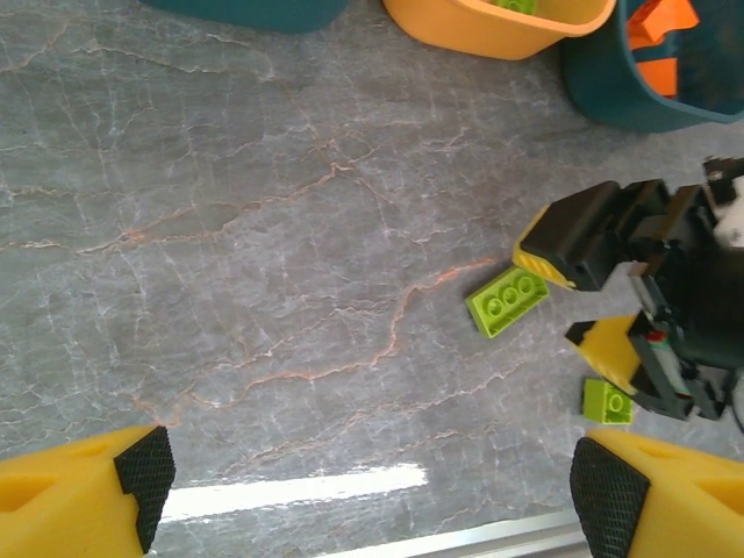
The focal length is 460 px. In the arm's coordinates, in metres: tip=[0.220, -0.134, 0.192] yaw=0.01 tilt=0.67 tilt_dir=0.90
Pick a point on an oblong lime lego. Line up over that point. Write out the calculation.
Oblong lime lego: at (507, 300)
Where the gripper would land: (233, 358)
Offset right in the image ≈ 0.191 m
Offset up in the image ≈ 0.030 m
Image right, in the arm's axes = (cos(yaw), sin(yaw)) = (cos(0.01), sin(0.01)) = (1.000, 0.010)
Image up, in the arm's axes = (-sin(yaw), cos(yaw)) = (-0.010, 1.000)
Move = offset right × image right + offset up × image up = 0.191 × (1.000, 0.010) + 0.030 × (-0.010, 1.000) = (0.191, 0.032) m
New position = tip + move = (0.220, -0.134) + (0.191, 0.032) = (0.411, -0.102) m
Distance to move = √(0.191² + 0.032²) = 0.194 m
Already lined up (within 0.02 m)? 0.194 ≥ 0.02, so no
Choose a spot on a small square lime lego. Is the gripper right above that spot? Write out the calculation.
Small square lime lego: at (608, 401)
Where the gripper would land: (233, 358)
Offset right in the image ≈ 0.278 m
Offset up in the image ≈ -0.049 m
Image right, in the arm's axes = (cos(yaw), sin(yaw)) = (cos(0.01), sin(0.01)) = (1.000, 0.010)
Image up, in the arm's axes = (-sin(yaw), cos(yaw)) = (-0.010, 1.000)
Move = offset right × image right + offset up × image up = 0.278 × (1.000, 0.010) + (-0.049) × (-0.010, 1.000) = (0.278, -0.046) m
New position = tip + move = (0.220, -0.134) + (0.278, -0.046) = (0.498, -0.180) m
Distance to move = √(0.278² + (-0.046)²) = 0.282 m
Lined up (within 0.02 m)? 0.282 ≥ 0.02, so no
